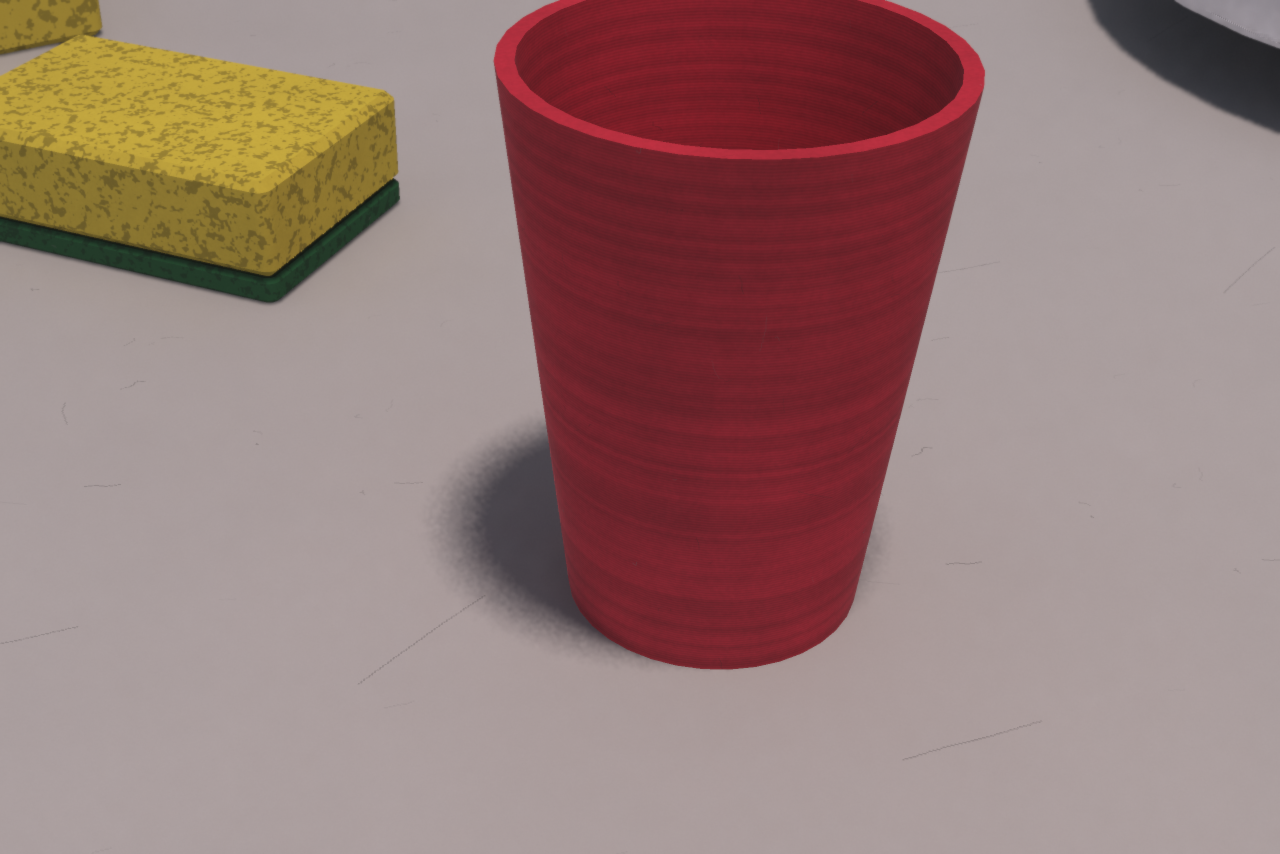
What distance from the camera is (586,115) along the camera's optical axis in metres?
0.289

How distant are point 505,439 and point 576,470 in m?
0.070

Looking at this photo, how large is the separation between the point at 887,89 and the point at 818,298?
0.173 ft

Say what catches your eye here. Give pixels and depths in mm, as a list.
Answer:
- sponge (190, 164): 384 mm

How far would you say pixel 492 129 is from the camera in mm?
473

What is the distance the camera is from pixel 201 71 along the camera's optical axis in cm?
42.8

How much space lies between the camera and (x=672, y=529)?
275 mm

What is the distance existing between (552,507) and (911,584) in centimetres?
6.7

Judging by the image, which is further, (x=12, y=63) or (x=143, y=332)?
(x=12, y=63)

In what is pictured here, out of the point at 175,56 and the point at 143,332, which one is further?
the point at 175,56

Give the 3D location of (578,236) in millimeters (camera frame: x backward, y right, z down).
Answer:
(-250, -9, -26)

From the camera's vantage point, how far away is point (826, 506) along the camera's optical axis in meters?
0.276

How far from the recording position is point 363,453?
1.127 ft

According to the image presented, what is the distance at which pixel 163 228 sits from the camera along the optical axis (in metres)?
0.392

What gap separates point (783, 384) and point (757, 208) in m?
0.030

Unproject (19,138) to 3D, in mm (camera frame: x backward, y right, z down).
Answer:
(-396, -136, -63)

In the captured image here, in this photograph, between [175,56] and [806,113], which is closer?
[806,113]

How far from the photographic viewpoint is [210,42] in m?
0.522
